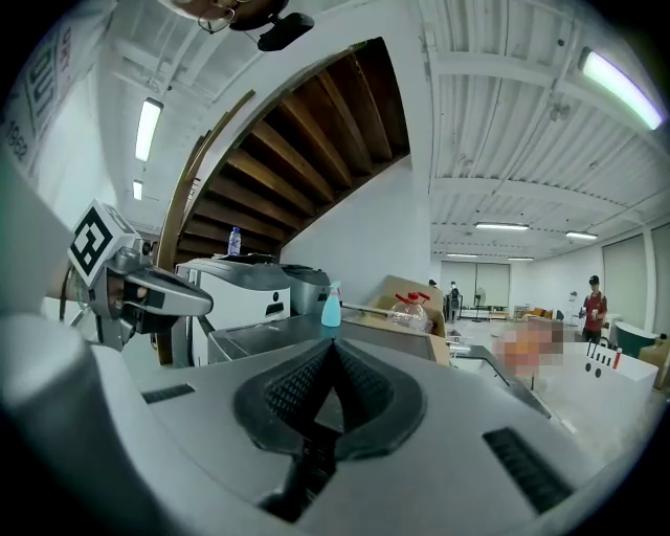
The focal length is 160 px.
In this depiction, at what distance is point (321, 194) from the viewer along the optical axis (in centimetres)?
164.8

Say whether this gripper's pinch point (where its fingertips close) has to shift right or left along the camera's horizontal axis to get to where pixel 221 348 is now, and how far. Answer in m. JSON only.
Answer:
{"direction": "left", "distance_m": 0.275}

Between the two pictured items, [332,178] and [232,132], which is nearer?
[232,132]

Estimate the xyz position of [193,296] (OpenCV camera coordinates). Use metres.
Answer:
(-0.164, 0.038, 0.145)

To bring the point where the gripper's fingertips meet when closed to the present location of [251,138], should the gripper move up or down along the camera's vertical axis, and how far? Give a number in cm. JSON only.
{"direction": "up", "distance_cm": 92.8}

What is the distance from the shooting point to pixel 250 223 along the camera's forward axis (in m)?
1.59

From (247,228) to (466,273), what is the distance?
261.31 inches

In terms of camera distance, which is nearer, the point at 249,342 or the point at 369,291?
the point at 249,342

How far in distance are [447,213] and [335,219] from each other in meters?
2.72

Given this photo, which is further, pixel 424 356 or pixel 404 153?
pixel 404 153

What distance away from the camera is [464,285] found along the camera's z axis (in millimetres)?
4849

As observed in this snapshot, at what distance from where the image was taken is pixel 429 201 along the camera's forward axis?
8.679 feet

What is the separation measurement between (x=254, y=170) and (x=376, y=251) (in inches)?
54.87

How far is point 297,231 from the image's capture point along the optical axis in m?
2.01

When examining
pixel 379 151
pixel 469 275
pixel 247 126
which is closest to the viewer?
pixel 247 126

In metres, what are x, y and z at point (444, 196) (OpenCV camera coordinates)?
(1.932, -1.199, 2.353)

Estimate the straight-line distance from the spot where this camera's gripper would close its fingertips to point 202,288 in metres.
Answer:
0.79

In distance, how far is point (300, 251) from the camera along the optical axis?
2.01m

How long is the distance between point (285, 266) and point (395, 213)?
4.215 feet

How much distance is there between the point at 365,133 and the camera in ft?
4.07

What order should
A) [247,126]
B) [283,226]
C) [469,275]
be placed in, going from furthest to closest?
[469,275] > [283,226] > [247,126]

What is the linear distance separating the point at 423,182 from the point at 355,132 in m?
1.17

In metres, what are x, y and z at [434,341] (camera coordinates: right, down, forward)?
(0.495, 0.386, 0.664)

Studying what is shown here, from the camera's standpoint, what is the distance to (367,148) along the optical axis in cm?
142.4

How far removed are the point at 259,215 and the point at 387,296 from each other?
156.5 cm

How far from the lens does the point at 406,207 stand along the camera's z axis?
163.4 cm

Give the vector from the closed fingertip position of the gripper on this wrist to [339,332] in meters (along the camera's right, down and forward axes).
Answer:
(0.025, 0.207, 0.467)
